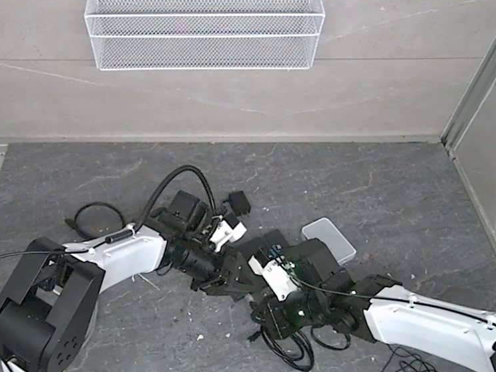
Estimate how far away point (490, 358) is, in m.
0.463
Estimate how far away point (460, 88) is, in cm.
115.1
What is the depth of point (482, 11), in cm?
100.5
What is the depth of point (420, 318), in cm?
56.7
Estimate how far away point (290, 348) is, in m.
0.892
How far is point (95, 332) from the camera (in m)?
0.914
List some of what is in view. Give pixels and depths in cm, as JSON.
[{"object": "black power adapter with cord", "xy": [239, 203], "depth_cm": 109.8}, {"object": "thin black tangled wire", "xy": [405, 366], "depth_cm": 86.9}, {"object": "small black coiled cable", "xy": [73, 222], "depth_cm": 106.2}, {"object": "white wire mesh basket", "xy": [277, 29], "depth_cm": 90.9}]
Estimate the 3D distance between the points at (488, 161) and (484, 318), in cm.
75.0
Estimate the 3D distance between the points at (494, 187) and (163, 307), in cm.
80.4
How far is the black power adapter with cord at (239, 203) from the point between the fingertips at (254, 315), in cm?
29.0
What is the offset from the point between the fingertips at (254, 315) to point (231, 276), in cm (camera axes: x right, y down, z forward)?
-4.6, -8.3, -6.4
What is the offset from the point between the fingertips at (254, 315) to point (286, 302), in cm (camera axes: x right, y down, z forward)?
4.1, -4.8, -9.6
